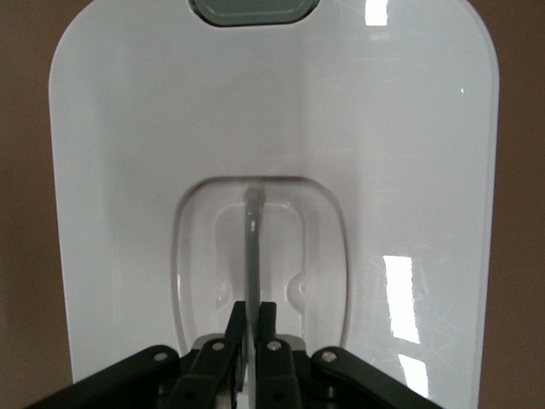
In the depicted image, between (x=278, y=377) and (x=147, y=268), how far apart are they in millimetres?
116

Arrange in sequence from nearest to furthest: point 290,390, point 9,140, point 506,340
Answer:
1. point 290,390
2. point 506,340
3. point 9,140

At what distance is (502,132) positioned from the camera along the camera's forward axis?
165 millimetres

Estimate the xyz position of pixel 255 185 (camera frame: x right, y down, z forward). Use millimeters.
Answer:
(-11, -12, 173)

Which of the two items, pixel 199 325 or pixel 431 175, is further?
pixel 199 325

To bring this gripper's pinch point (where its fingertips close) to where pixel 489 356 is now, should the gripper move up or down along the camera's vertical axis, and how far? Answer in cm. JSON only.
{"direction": "down", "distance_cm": 2.2}

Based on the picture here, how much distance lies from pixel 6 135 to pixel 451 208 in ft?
1.323

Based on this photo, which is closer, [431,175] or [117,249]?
[431,175]

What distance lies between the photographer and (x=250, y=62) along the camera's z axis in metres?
0.162

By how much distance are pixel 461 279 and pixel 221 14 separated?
0.592 ft

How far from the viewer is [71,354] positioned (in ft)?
0.658

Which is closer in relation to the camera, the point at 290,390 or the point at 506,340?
the point at 290,390

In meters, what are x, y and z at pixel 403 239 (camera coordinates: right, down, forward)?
(0.067, 0.016, 0.172)

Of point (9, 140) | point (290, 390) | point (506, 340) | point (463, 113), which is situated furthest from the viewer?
point (9, 140)

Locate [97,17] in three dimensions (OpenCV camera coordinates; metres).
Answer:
(-0.090, -0.097, 0.166)

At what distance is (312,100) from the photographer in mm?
164

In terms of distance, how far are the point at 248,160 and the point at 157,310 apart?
3.94 inches

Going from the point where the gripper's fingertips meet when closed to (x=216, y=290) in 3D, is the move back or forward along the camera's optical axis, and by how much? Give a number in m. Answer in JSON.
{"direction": "forward", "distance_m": 0.020}

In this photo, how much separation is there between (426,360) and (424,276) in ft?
0.162

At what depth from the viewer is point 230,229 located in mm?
178

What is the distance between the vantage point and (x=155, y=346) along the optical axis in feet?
0.379

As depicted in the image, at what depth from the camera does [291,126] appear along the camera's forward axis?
6.58 inches

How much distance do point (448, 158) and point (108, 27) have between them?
0.601 ft

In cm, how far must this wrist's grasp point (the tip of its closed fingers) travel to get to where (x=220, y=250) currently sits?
4.7

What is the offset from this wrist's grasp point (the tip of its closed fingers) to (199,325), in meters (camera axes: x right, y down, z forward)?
(-0.033, 0.005, 0.025)

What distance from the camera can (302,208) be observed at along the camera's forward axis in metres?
0.173

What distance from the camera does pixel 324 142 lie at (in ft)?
0.549
